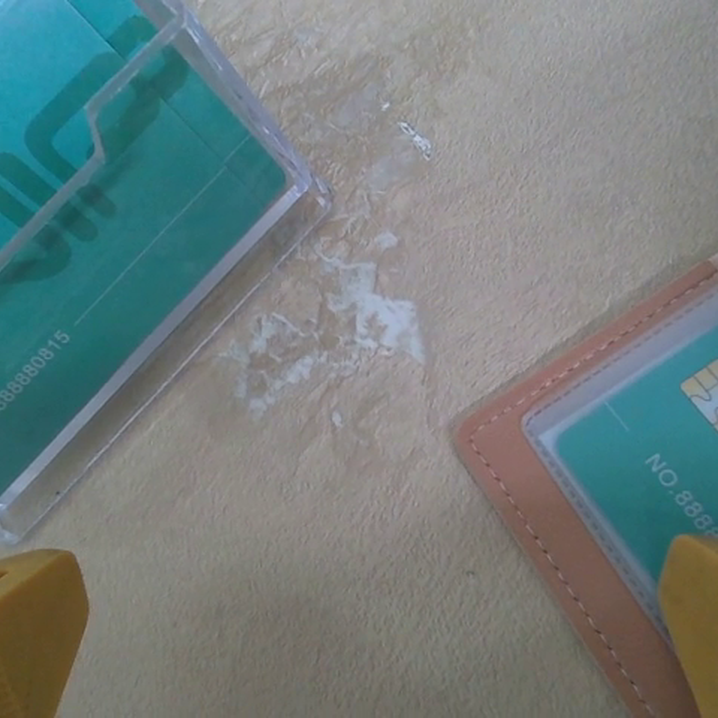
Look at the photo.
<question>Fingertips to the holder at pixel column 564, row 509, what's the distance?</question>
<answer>3.8 cm</answer>
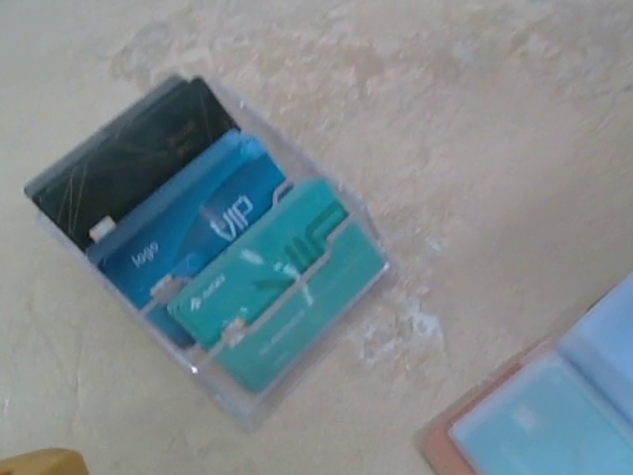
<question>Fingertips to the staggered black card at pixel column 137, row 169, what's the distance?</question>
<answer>21.3 cm</answer>
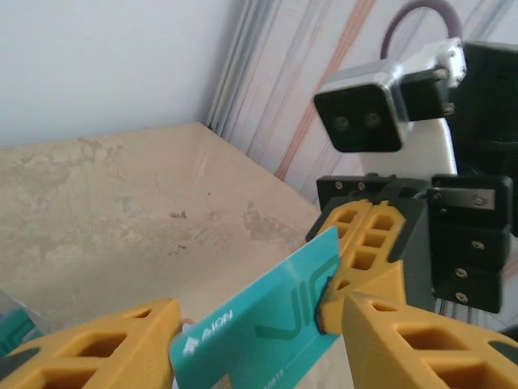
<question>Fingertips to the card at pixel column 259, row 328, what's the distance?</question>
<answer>1.6 cm</answer>
